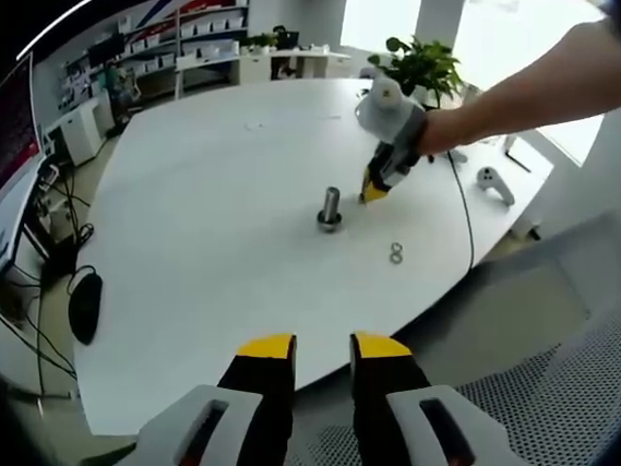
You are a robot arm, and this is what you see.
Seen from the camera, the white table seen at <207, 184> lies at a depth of 0.41 metres.
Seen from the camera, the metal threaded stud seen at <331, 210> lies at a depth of 0.32 metres.
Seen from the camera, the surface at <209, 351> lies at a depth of 0.22 metres.
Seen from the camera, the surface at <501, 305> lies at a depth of 0.26 metres.
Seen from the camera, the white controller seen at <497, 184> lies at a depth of 0.45 metres.
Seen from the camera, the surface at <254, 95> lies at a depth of 0.81 metres.
